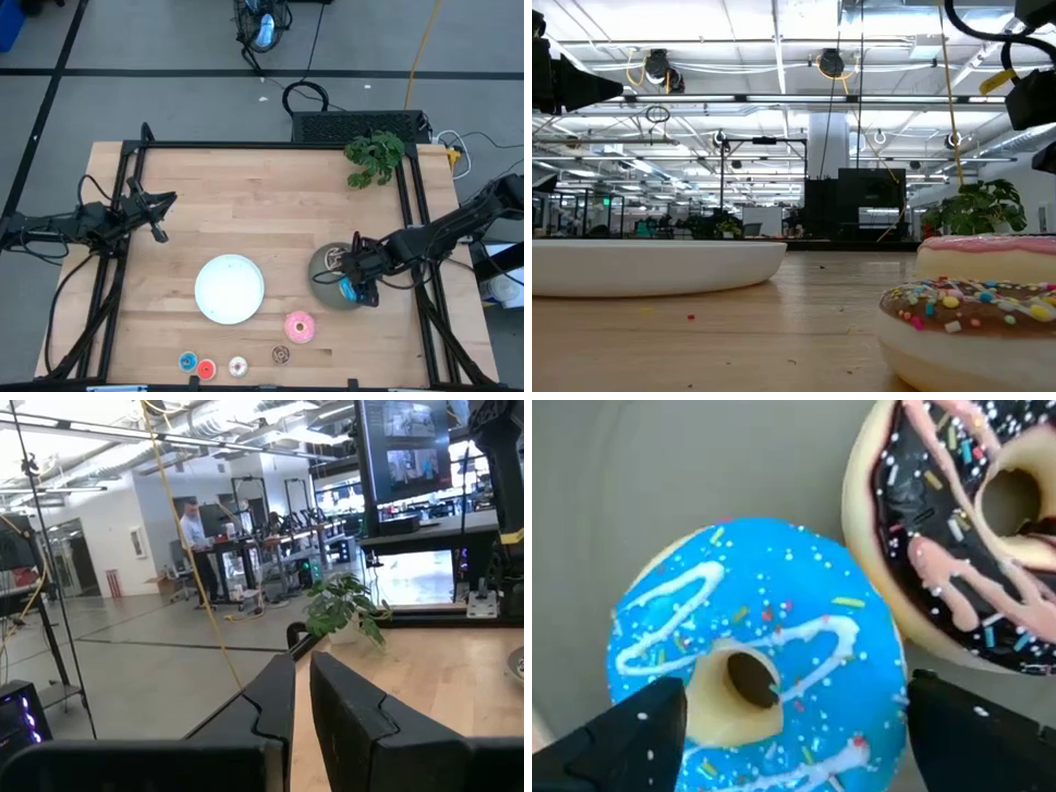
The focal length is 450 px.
For the gripper to line up with the chocolate-sprinkled donut at pixel [1021, 504], what vertical move in the gripper's frame is needed? Measure in mm. Number only. Count up as positive. Answer: 41
Along the gripper's axis, how far is the blue donut at pixel [754, 684] ahead of the jaws? Measure in mm. Number only. Answer: 9
Is the gripper more to the left than the chocolate-sprinkled donut at pixel [1021, 504] is? Answer: yes
To get my fingers lined up with the blue donut at pixel [754, 684], which way and how far do I move sideways? Measure in mm. Number only. Positive means left. Answer: 10
